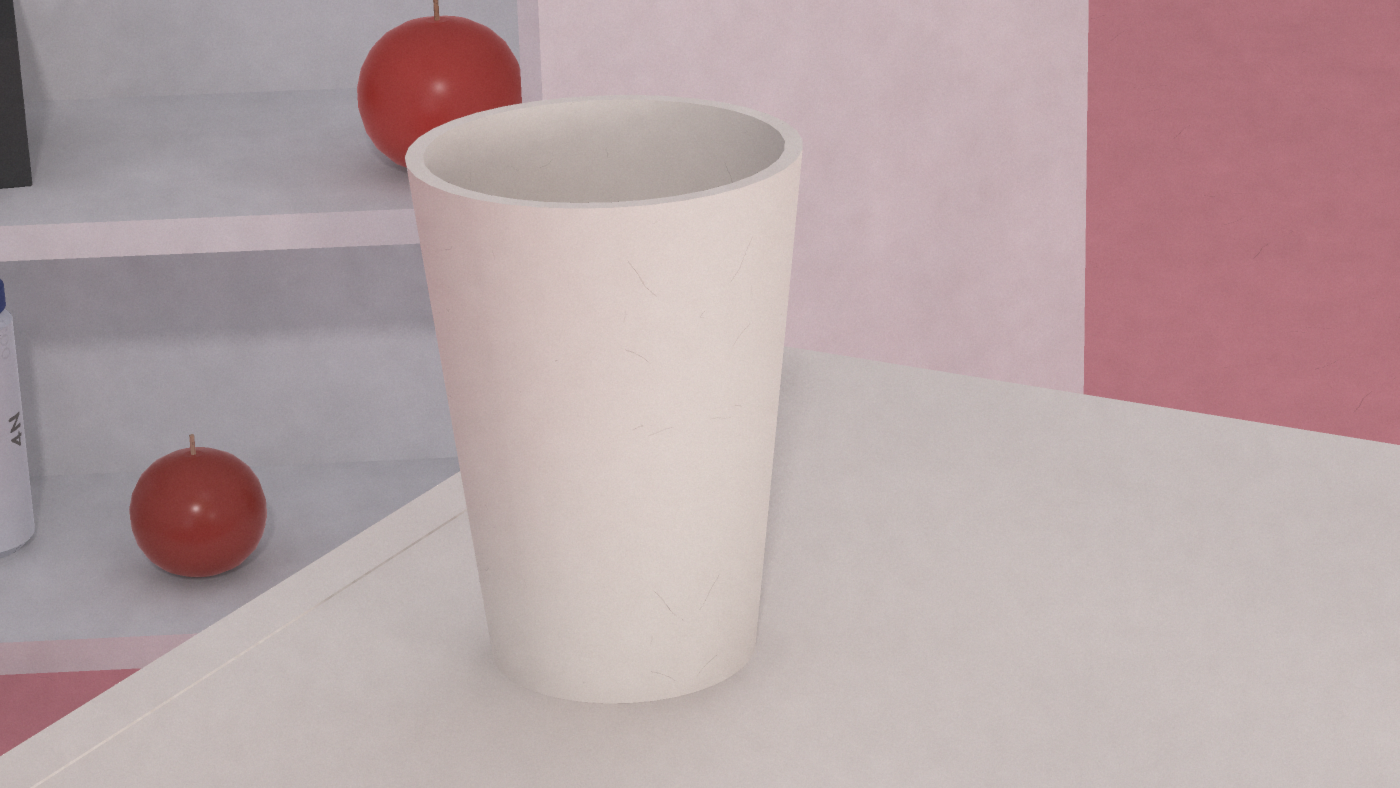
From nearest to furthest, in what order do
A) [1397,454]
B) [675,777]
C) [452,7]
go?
1. [675,777]
2. [1397,454]
3. [452,7]

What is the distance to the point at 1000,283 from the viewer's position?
1.536 m

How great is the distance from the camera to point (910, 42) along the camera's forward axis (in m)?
1.460

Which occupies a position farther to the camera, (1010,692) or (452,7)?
(452,7)

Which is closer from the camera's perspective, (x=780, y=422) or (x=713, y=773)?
(x=713, y=773)

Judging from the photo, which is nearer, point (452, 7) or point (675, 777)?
point (675, 777)

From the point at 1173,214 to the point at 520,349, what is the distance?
175.4 cm

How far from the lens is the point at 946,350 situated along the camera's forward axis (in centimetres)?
152.4

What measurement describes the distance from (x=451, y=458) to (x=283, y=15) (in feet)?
0.859

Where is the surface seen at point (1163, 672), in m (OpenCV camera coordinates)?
(0.080, 0.048, 0.578)

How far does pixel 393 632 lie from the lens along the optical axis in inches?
23.72

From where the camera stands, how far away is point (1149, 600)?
0.606 m

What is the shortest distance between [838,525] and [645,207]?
12.9 cm

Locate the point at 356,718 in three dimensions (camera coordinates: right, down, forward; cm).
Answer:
(-5.8, 5.5, 57.0)

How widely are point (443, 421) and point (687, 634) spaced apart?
1.265 metres

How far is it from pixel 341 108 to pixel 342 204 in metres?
0.167

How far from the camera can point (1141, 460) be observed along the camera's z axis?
67.0 centimetres

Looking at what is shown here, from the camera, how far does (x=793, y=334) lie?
1460 millimetres

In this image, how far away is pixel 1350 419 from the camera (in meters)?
1.897

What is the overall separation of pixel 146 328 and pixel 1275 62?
112.9 centimetres

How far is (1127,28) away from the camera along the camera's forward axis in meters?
2.727

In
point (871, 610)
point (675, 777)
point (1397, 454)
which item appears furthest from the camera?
point (1397, 454)

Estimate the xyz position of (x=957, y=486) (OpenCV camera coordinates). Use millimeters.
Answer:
(51, 18, 660)
